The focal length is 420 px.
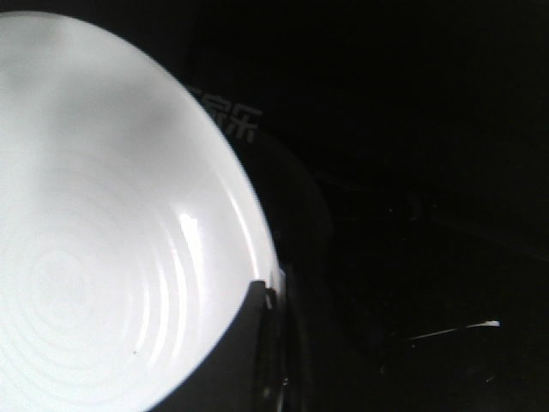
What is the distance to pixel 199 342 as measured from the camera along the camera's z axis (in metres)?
0.131

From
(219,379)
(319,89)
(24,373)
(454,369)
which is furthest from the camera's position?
(319,89)

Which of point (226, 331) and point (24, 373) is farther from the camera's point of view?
point (24, 373)

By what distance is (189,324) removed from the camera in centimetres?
13.2

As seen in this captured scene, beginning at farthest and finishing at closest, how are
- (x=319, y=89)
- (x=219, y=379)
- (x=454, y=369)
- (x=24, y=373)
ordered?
1. (x=319, y=89)
2. (x=454, y=369)
3. (x=24, y=373)
4. (x=219, y=379)

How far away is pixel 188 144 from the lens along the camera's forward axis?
0.119 meters

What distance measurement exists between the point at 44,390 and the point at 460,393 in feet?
0.470

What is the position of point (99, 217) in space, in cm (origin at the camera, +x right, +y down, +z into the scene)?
(-5.7, 0.6, 13.4)

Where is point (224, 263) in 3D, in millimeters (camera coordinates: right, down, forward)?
(-16, 20, 124)

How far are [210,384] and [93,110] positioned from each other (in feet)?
0.294

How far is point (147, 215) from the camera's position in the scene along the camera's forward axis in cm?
13.5

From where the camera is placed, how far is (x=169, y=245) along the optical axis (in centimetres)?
13.5

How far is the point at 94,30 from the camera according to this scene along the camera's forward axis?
0.107m

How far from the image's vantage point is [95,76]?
11.4 centimetres

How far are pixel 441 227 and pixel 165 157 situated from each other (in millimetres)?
104

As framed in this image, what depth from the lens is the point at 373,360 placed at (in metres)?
0.156

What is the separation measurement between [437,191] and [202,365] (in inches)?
5.07

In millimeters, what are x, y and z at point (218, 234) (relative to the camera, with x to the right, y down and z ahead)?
(-18, 11, 125)

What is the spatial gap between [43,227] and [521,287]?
0.165 meters

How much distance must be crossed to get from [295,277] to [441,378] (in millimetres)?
101

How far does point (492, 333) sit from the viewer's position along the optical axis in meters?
0.154

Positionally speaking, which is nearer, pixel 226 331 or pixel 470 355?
pixel 226 331

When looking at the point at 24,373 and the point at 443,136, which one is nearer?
the point at 24,373
